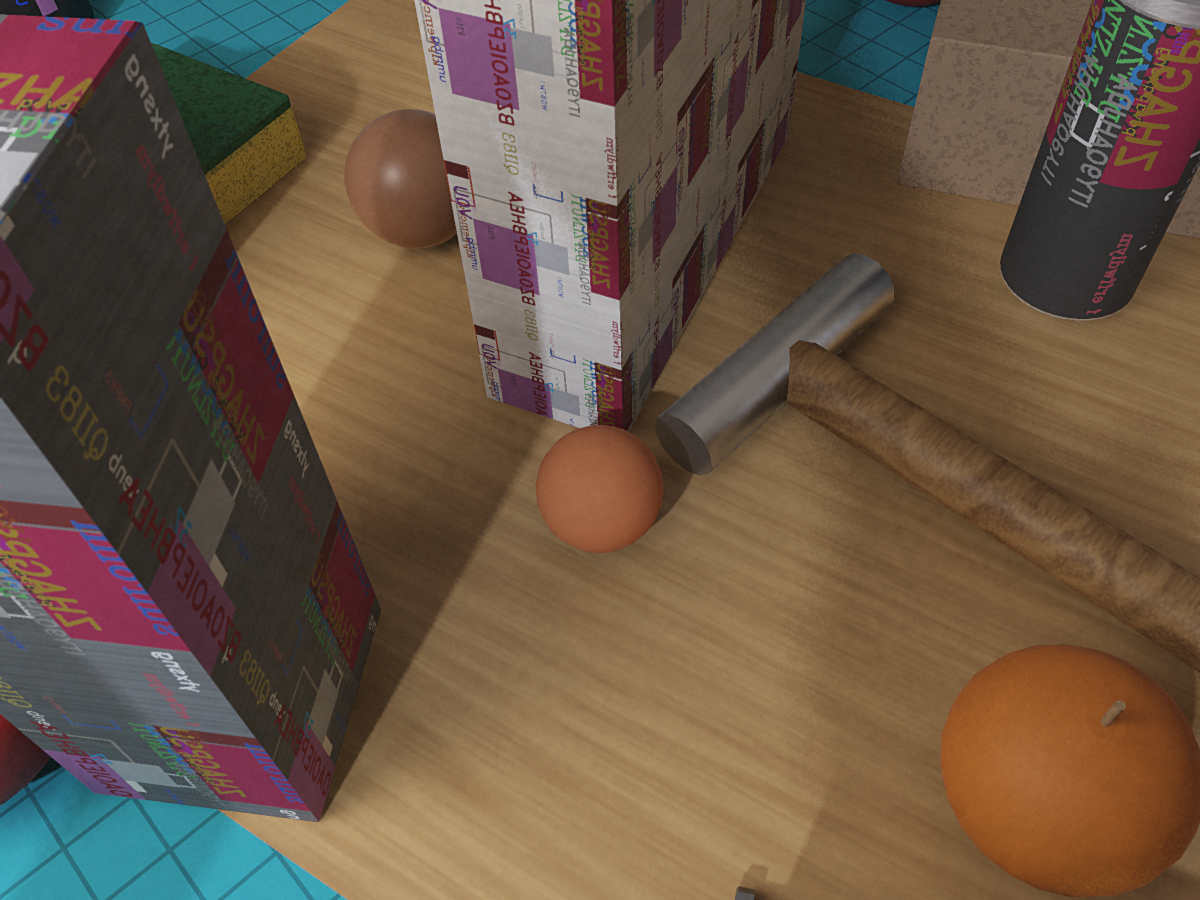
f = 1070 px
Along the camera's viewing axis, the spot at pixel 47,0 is 54.3 cm out.
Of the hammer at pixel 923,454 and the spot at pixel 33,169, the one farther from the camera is the hammer at pixel 923,454.
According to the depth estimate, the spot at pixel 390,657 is 34.6 cm from the camera.
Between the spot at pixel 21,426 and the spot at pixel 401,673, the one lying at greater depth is the spot at pixel 401,673.
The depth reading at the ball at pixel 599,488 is 33.7 cm.
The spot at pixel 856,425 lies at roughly 37.3 cm from the camera.
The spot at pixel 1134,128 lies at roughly 35.2 cm from the camera.
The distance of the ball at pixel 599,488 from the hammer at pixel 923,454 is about 11.3 cm.
